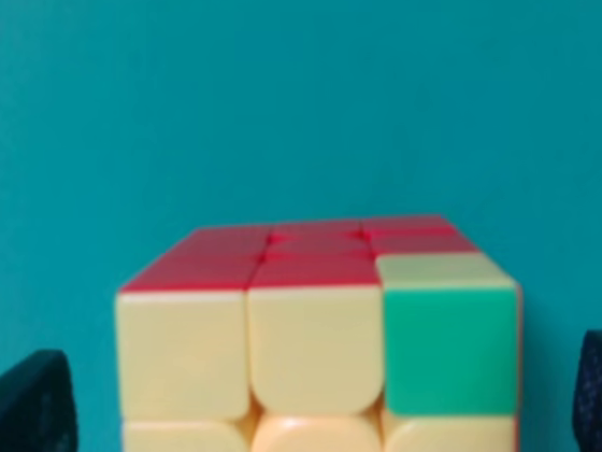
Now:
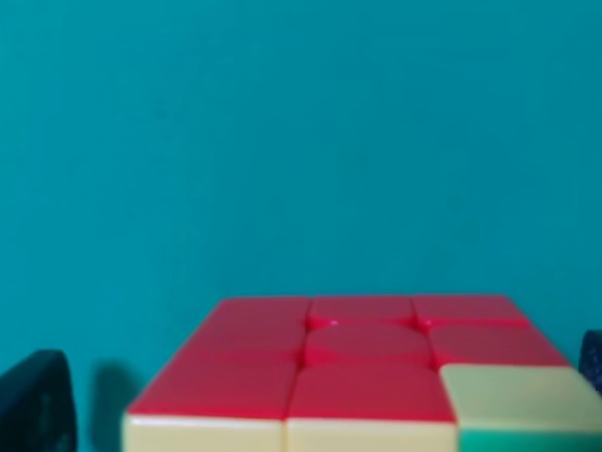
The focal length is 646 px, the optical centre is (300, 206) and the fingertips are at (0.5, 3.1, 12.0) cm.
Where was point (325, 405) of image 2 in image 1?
[279, 281]
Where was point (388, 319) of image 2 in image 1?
[338, 233]
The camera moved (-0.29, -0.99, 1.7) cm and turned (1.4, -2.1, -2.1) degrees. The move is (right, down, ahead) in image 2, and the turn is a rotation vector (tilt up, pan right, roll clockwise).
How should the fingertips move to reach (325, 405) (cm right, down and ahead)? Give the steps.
In image 1: (279, 281)
Lens distortion: small
With the camera's turn undone = (279, 281) rotated by (-1.4, 2.1, 2.1) degrees = (300, 297)
Shift in y = 297 − 405 = -108 px
Pixels from centre = 297 − 206 = 91 px
Depth = (focal length × move down − pixels from centre × move ahead) / shift = (646 × (-0.99) − 91 × 1.7) / (-108) = (-639.54 − 154.7) / (-108) = -794.24 / (-108) = 7.4 cm
Right of the camera = (x − centre x) × depth / focal length = (325 − 300) × 7.4 / 646 = 0.3 cm
Down from the camera = (y − centre y) × depth / focal length = (405 − 206) × 7.4 / 646 = 2.3 cm
From the fingertips = (right, down, depth) − fingertips = (0.3, 2.3, 7.4) − (0.5, 3.1, 12.0) = (-0.2, -0.8, -4.6) cm
Between the fingers? no
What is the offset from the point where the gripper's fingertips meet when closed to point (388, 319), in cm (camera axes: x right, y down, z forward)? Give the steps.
In image 1: (338, 233)
Lens distortion: small
With the camera's turn undone = (338, 233) rotated by (-1.4, 2.1, 2.1) degrees = (361, 251)
Shift in y = 251 − 319 = -68 px
Pixels from centre = 251 − 206 = 45 px
Depth = (focal length × move down − pixels from centre × move ahead) / shift = (646 × (-0.99) − 45 × 1.7) / (-68) = (-639.54 − 76.5) / (-68) = -716.04 / (-68) = 10.5 cm
Right of the camera = (x − centre x) × depth / focal length = (388 − 300) × 10.5 / 646 = 1.4 cm
Down from the camera = (y − centre y) × depth / focal length = (319 − 206) × 10.5 / 646 = 1.8 cm
From the fingertips = (right, down, depth) − fingertips = (1.4, 1.8, 10.5) − (0.5, 3.1, 12.0) = (0.9, -1.3, -1.5) cm
Between the fingers? maybe
